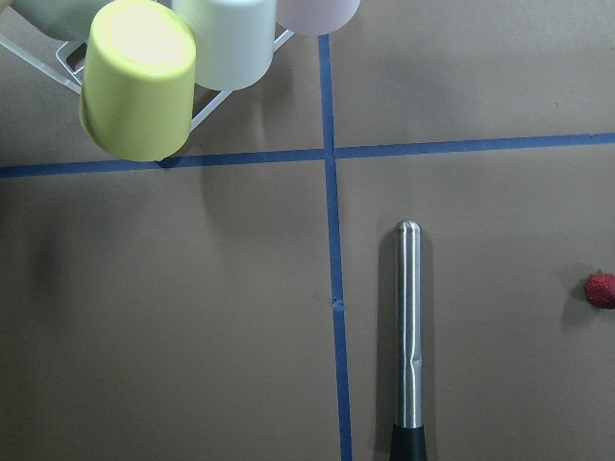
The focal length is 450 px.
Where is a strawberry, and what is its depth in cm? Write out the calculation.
Location: (601, 283)
Opposite edges: (599, 273), (599, 307)
Size in pixels = 307 - 273 = 34 px
Real size: about 2.9 cm
Distance from the camera = focal length * real size / size in pixels = 450 * 2.9 / 34 = 38.4 cm
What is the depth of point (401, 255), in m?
0.38
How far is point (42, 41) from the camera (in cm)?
40.5
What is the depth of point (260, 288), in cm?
39.6
